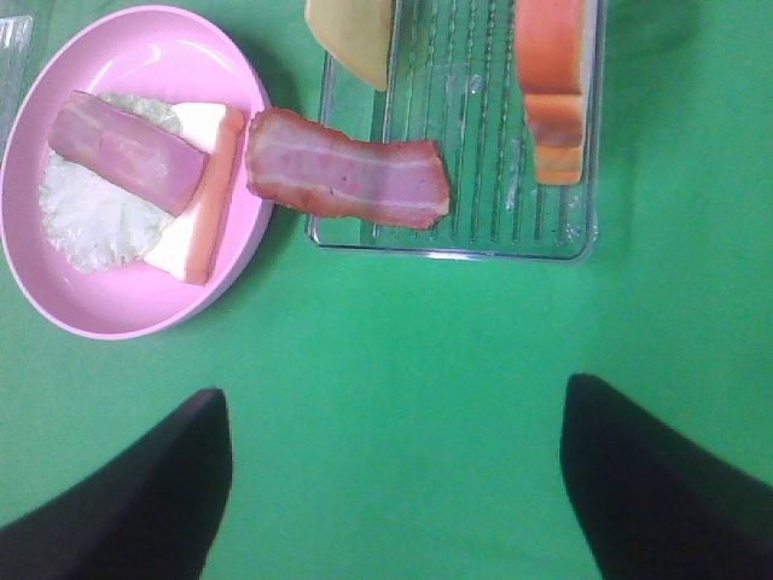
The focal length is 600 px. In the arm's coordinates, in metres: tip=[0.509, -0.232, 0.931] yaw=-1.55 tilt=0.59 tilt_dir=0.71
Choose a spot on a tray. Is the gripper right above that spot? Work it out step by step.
Tray: at (452, 93)
Where the gripper would land: (529, 359)
Error right in the image ≈ -0.041 m
Error up in the image ≈ 0.144 m
Image right, in the arm's axes = (cos(yaw), sin(yaw)) = (cos(-1.55), sin(-1.55)) = (0.021, -1.000)
Image up, in the arm's axes = (-sin(yaw), cos(yaw)) = (1.000, 0.021)
Move = error right · image right + error up · image up = -0.041 · (0.021, -1.000) + 0.144 · (1.000, 0.021) = (0.143, 0.044) m
Target = tip + move = (0.509, -0.232) + (0.143, 0.044) = (0.652, -0.188) m
Length of the move = √(0.143² + 0.044²) = 0.150 m
Lined up (within 0.02 m)? 0.150 ≥ 0.02, so no
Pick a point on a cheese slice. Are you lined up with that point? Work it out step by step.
Cheese slice: at (353, 29)
Where the gripper would land: (529, 359)
Error right in the image ≈ -0.085 m
Error up in the image ≈ 0.172 m
Image right, in the arm's axes = (cos(yaw), sin(yaw)) = (cos(-1.55), sin(-1.55)) = (0.021, -1.000)
Image up, in the arm's axes = (-sin(yaw), cos(yaw)) = (1.000, 0.021)
Move = error right · image right + error up · image up = -0.085 · (0.021, -1.000) + 0.172 · (1.000, 0.021) = (0.170, 0.089) m
Target = tip + move = (0.509, -0.232) + (0.170, 0.089) = (0.679, -0.143) m
Length of the move = √(0.170² + 0.089²) = 0.192 m
Lined up (within 0.02 m)? 0.192 ≥ 0.02, so no
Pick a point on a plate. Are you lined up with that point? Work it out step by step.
Plate: at (164, 53)
Where the gripper would land: (529, 359)
Error right in the image ≈ -0.234 m
Error up in the image ≈ 0.193 m
Image right, in the arm's axes = (cos(yaw), sin(yaw)) = (cos(-1.55), sin(-1.55)) = (0.021, -1.000)
Image up, in the arm's axes = (-sin(yaw), cos(yaw)) = (1.000, 0.021)
Move = error right · image right + error up · image up = -0.234 · (0.021, -1.000) + 0.193 · (1.000, 0.021) = (0.188, 0.238) m
Target = tip + move = (0.509, -0.232) + (0.188, 0.238) = (0.697, 0.006) m
Length of the move = √(0.188² + 0.238²) = 0.303 m
Lined up (within 0.02 m)? 0.303 ≥ 0.02, so no
